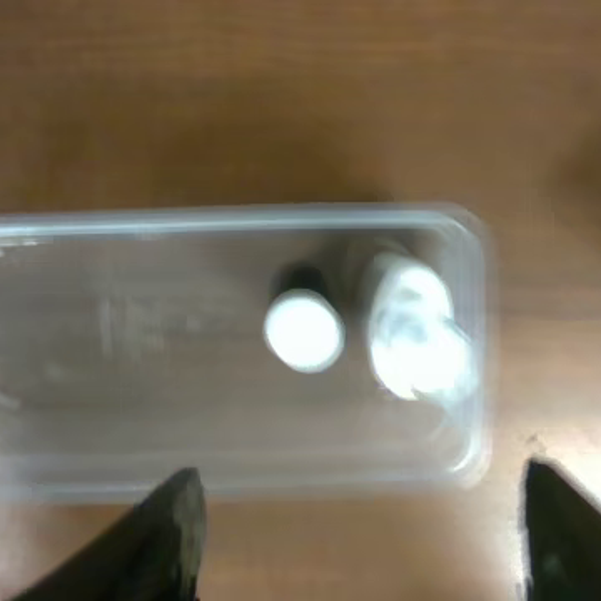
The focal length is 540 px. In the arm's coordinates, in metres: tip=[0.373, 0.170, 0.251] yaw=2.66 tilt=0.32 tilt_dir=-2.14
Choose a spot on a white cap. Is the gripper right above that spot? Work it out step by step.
White cap: at (304, 326)
Going straight down, the gripper lands at: (335, 343)
Error right in the image ≈ -0.014 m
Error up in the image ≈ 0.007 m
Image right, in the arm's axes = (cos(yaw), sin(yaw)) = (cos(2.66), sin(2.66)) = (-0.886, 0.463)
Image up, in the arm's axes = (-sin(yaw), cos(yaw)) = (-0.463, -0.886)
Move = error right * image right + error up * image up = -0.014 * (-0.886, 0.463) + 0.007 * (-0.463, -0.886) = (0.009, -0.013) m
New position = tip + move = (0.373, 0.170) + (0.009, -0.013) = (0.382, 0.157) m
Length of the move = sqrt(0.009^2 + (-0.013)^2) = 0.016 m
Lined up (within 0.02 m)? 0.016 < 0.02, so yes
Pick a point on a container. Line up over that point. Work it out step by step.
Container: at (49, 368)
Going straight down, the gripper lands at: (335, 343)
Error right in the image ≈ -0.186 m
Error up in the image ≈ -0.039 m
Image right, in the arm's axes = (cos(yaw), sin(yaw)) = (cos(2.66), sin(2.66)) = (-0.886, 0.463)
Image up, in the arm's axes = (-sin(yaw), cos(yaw)) = (-0.463, -0.886)
Move = error right * image right + error up * image up = -0.186 * (-0.886, 0.463) + (-0.039) * (-0.463, -0.886) = (0.183, -0.052) m
New position = tip + move = (0.373, 0.170) + (0.183, -0.052) = (0.556, 0.118) m
Length of the move = sqrt(0.183^2 + (-0.052)^2) = 0.190 m
Lined up before the move (within 0.02 m)? 0.190 >= 0.02, so no
